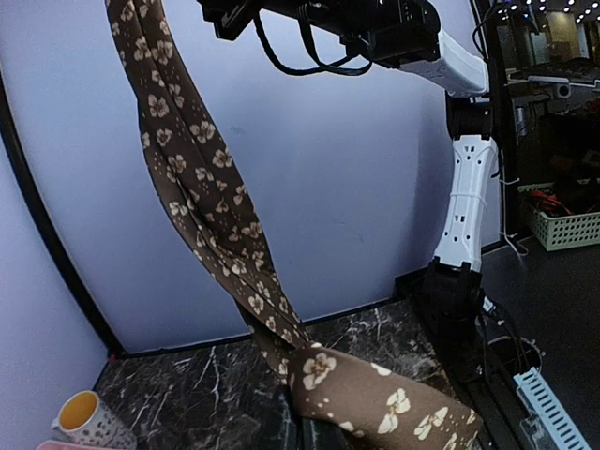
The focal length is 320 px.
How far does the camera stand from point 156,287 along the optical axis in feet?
2.203

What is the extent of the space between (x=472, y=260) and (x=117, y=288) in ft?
2.367

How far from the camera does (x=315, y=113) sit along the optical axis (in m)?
0.543

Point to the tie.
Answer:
[375,398]

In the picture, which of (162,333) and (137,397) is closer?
(137,397)

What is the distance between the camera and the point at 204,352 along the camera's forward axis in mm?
622

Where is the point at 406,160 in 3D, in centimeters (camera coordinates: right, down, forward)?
(21.8, -12.5, 57.9)

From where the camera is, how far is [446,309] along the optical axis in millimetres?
397

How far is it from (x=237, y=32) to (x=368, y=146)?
1.368 feet

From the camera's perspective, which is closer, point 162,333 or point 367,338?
point 367,338

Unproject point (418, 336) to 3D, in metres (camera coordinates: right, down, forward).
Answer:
(0.218, 0.188, 0.503)

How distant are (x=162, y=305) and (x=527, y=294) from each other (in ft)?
2.512

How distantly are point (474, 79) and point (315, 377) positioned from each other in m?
0.428

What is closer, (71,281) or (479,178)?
(479,178)

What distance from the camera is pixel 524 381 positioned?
337 mm

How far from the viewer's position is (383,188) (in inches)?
23.60

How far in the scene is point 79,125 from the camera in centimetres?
53.0

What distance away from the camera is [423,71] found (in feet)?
1.013
